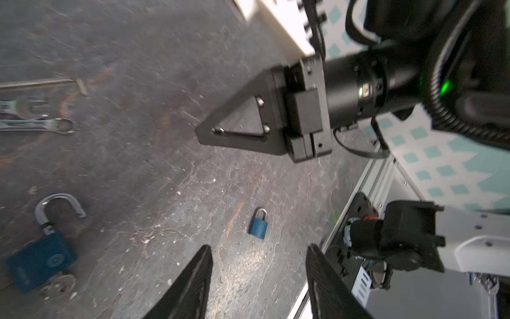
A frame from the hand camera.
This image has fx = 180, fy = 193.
Imagine someone sliding the larger blue padlock near (48, 256) over to the small blue padlock near (259, 226). Right or left, in the image?
A. left
B. right
B

Hey, if I nudge the gripper 6.7 centimeters forward, are the fingertips going to end up past the small blue padlock near (259, 226)?
A. Yes
B. No
B

If the spanner near (61, 125) moves right, does it get farther from the gripper?
A. No
B. Yes
A

Imagine the robot picked up the small blue padlock near (259, 226) and placed it at the larger blue padlock near (48, 256). Would it have moved the object closer to the camera or farther from the camera?
A. closer
B. farther
A

